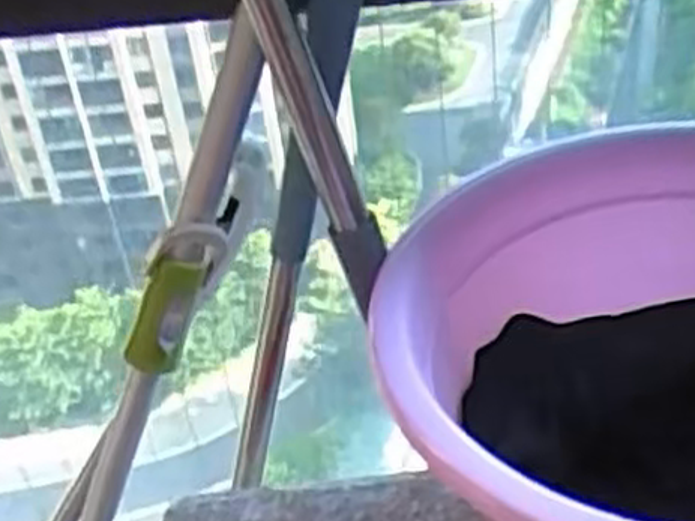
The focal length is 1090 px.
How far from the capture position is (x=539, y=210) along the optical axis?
75.4cm

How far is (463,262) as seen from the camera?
74.1 centimetres

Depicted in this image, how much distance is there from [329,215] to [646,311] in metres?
0.23

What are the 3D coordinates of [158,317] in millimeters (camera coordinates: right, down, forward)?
(-119, 36, 710)

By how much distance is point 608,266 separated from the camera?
752mm

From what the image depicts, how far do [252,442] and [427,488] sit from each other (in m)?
0.16

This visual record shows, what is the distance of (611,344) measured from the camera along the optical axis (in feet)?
2.39

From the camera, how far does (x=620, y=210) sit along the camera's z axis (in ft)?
2.49

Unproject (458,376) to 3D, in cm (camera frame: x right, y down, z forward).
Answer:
(7.8, 8.1, 76.1)

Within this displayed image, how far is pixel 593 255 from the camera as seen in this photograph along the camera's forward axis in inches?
29.67

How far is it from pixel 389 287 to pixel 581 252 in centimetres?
14.0

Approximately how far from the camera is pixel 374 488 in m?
0.76

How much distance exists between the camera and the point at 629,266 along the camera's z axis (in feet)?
2.46

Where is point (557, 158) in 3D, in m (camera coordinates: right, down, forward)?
(0.147, -0.071, 0.753)

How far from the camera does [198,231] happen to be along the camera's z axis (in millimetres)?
678

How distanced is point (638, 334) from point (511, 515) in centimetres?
25.8
